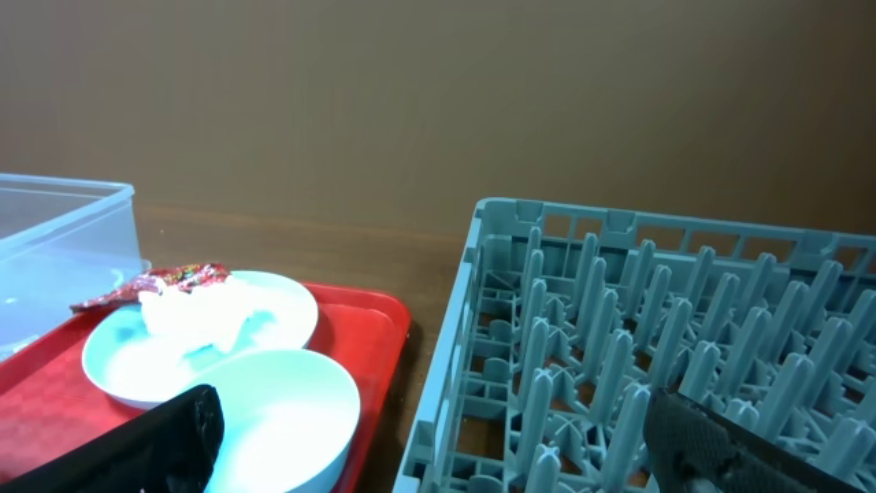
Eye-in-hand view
### Poking the light blue bowl at x=288, y=390 so it moves away from the image's vertical centre line: left or right side?
[A] left [B] right
[B] right

### With columns numbered from the left edge, is the column shift that would bring the red wrapper at x=196, y=274 to the centre positive or negative?
[A] negative [B] positive
[B] positive

### Does the part of the light blue bowl at x=288, y=390 fall inside the left half of the frame?
[A] no [B] yes
[B] yes

### For the red wrapper at x=196, y=274 to come late in a sideways sweep across the picture, which side should the sweep start on, left or right?
[A] right [B] left
[A] right

